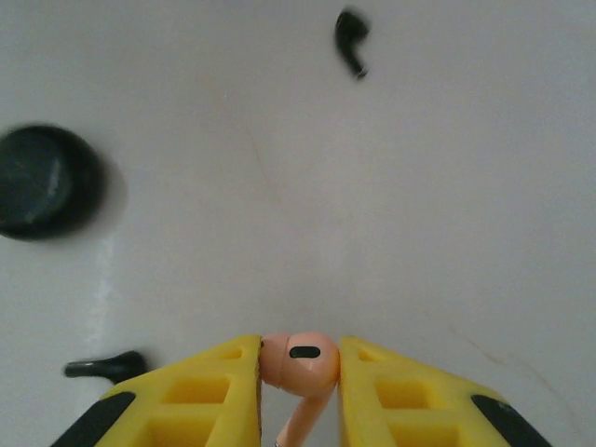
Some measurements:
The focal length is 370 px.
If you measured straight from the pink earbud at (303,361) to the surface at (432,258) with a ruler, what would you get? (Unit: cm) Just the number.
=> 9.1
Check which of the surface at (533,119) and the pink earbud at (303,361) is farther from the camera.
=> surface at (533,119)
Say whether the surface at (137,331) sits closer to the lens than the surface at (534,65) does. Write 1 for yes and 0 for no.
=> 1
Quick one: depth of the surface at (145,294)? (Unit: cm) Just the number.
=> 15.0
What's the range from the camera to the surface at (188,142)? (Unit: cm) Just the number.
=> 16.4
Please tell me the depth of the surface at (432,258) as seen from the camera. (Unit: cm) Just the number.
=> 15.2
